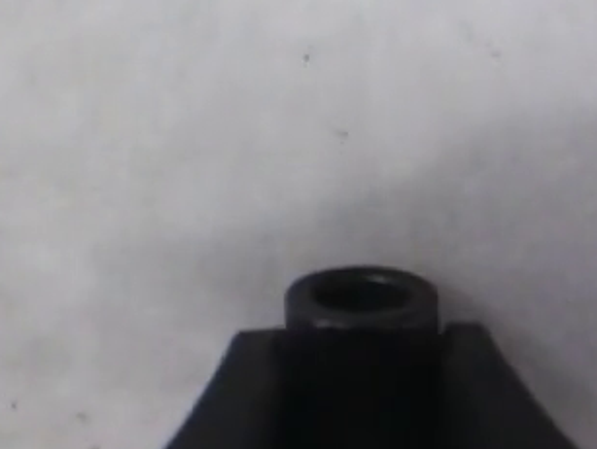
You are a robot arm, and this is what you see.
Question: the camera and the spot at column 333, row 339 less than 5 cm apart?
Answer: nope

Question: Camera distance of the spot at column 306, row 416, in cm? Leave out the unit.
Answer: 10.7

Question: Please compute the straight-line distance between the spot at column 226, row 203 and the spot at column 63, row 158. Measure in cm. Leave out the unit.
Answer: 2.2

